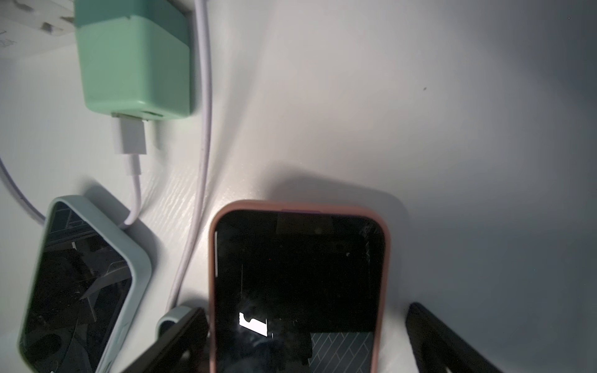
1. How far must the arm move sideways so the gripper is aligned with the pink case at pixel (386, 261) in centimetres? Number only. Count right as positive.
+3.5
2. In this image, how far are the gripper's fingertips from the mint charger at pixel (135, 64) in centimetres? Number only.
11.7
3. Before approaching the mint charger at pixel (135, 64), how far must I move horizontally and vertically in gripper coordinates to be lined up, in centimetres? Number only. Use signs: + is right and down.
[-6.5, -9.3]
